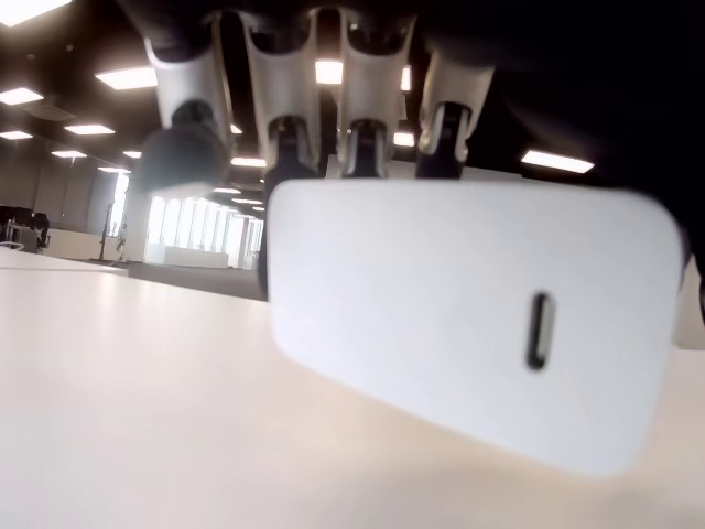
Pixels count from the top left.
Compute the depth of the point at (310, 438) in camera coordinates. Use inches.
From where the picture was taken, the point at (310, 438) is about 5.3 in away.

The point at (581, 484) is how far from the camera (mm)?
From where the picture was taken, the point at (581, 484) is about 111 mm away.

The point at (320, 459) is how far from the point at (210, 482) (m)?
Taking depth into account, the point at (210, 482) and the point at (320, 459) are 0.035 m apart.

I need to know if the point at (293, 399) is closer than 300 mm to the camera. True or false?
true

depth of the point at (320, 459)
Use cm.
Along the camera's viewing axis, the point at (320, 459) is 12.0 cm out.

